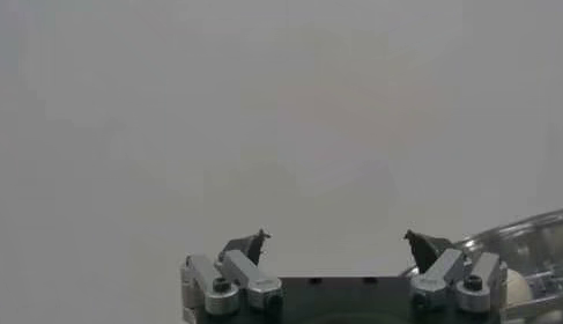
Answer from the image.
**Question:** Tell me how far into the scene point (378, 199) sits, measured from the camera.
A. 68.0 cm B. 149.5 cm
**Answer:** A

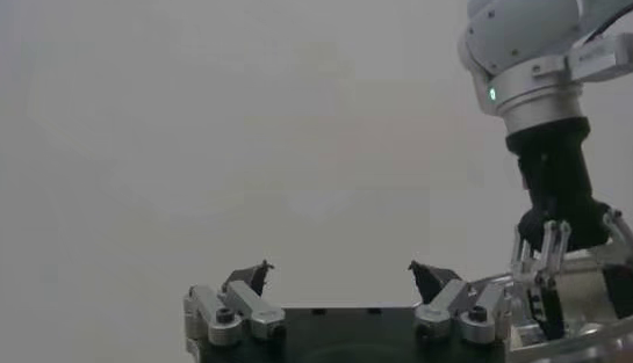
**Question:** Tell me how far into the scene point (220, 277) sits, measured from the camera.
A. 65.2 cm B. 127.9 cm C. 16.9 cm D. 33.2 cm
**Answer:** A

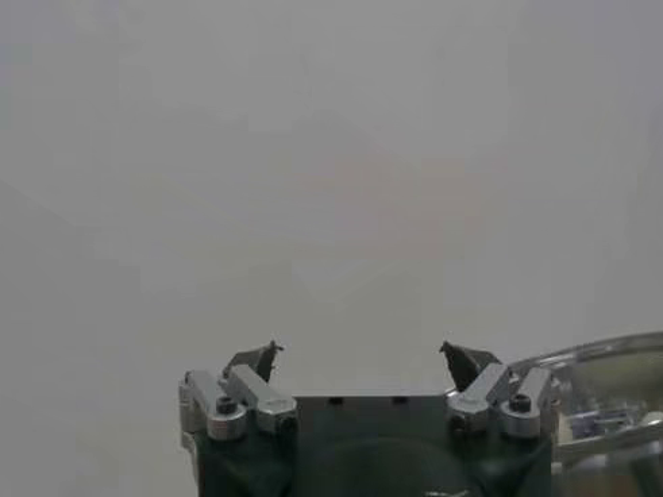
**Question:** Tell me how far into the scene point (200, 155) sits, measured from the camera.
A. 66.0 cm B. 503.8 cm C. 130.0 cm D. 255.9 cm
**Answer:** A

